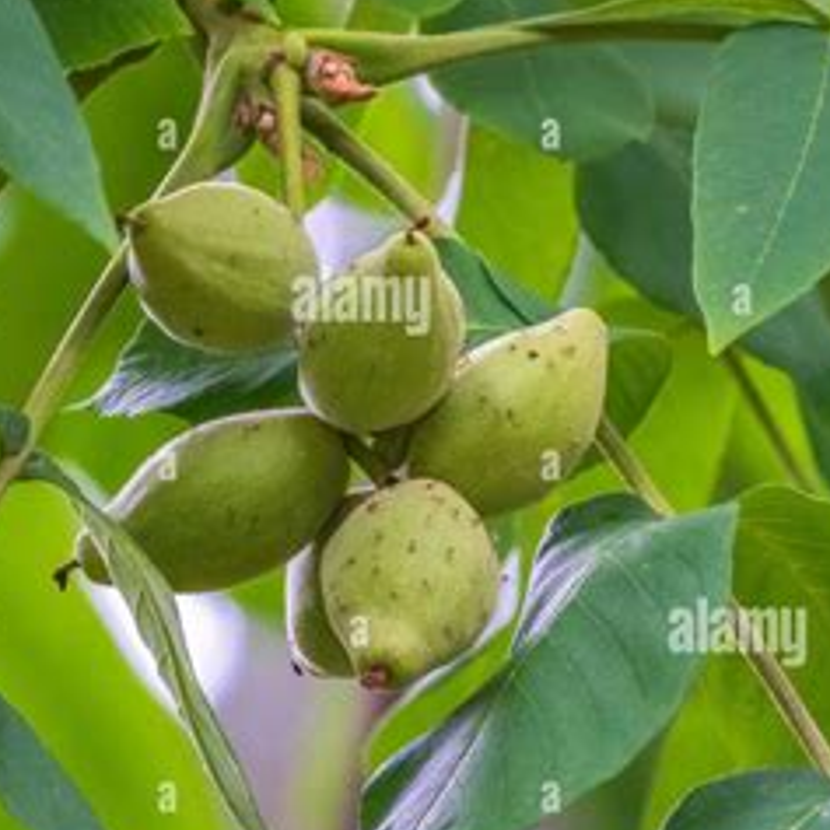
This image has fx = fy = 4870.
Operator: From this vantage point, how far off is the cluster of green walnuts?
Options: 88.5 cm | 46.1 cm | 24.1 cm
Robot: 88.5 cm
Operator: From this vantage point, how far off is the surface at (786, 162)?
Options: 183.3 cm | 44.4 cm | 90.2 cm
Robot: 90.2 cm
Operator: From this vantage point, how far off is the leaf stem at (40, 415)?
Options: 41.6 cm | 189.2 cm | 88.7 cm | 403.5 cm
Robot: 88.7 cm
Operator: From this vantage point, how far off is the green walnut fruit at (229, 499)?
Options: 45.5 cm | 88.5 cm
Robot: 88.5 cm
